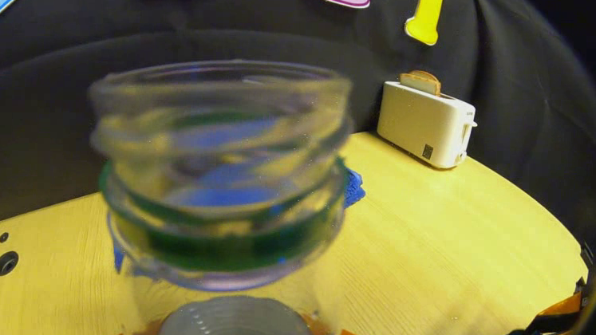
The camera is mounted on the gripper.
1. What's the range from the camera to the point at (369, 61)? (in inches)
18.9
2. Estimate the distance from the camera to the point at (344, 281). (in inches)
10.0
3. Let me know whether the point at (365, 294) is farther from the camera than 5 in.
Yes
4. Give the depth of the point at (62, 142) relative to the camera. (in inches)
9.2
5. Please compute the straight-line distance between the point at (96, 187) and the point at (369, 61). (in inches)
22.6
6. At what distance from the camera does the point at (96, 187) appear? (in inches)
12.3
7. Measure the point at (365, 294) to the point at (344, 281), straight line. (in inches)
1.2
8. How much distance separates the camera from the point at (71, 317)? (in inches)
5.4
